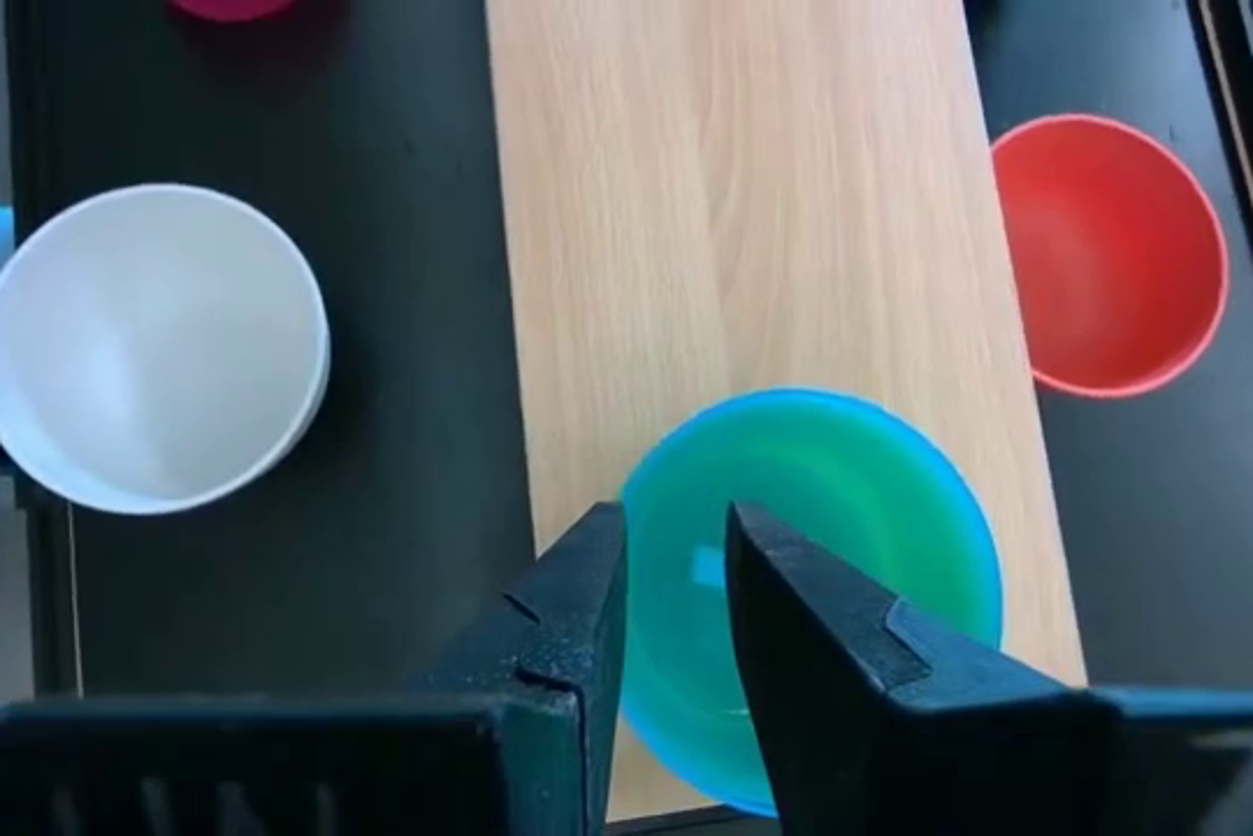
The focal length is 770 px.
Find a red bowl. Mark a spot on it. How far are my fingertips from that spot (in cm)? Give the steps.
Where the fingertips would meet: at (695, 550), depth: about 10.9 cm
Red bowl: at (1112, 219), depth: about 43.0 cm
Ahead = object depth - fingertip depth = 43.0 - 10.9 = 32.1 cm
Right of the fingertips: about 27.0 cm
Down from the fingertips: about -13.3 cm
Straight-line distance = sqrt(ahead^2 + right^2 + down^2) = sqrt(32.1^2 + 27.0^2 + (-13.3)^2) = 44.0 cm
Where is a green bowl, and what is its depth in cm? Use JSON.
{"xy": [801, 451], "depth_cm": 23.6}
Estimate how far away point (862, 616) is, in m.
0.073
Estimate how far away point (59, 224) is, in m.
0.335
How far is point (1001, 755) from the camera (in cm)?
4.7
